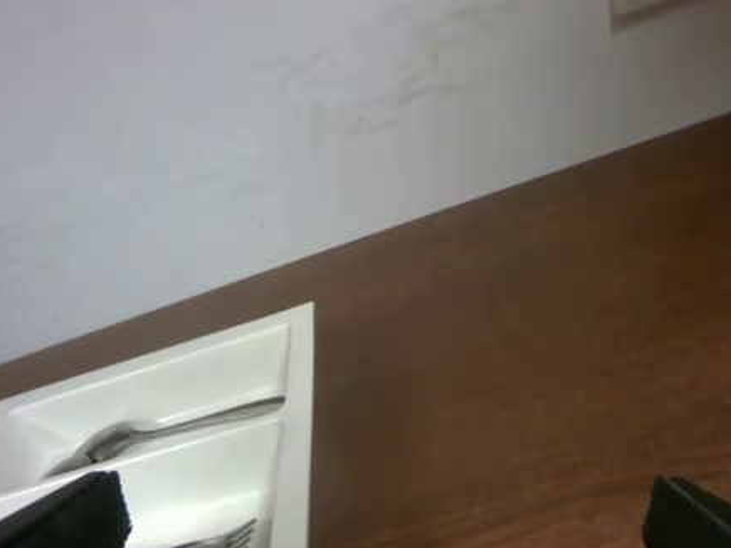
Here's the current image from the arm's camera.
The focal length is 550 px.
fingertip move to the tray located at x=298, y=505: left 4 cm / down 13 cm / forward 13 cm
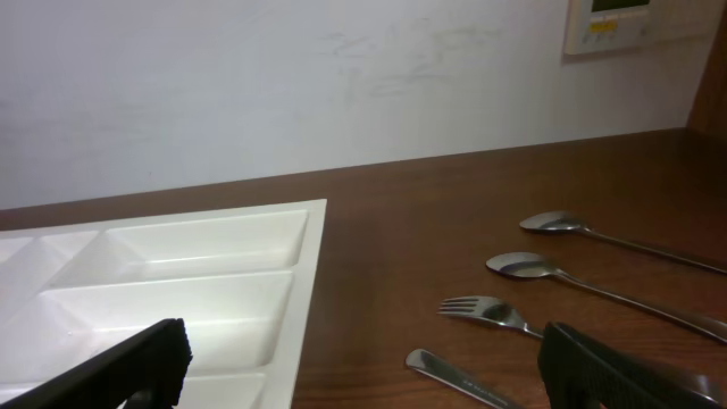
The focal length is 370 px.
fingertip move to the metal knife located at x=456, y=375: right 7 cm / down 15 cm / forward 12 cm
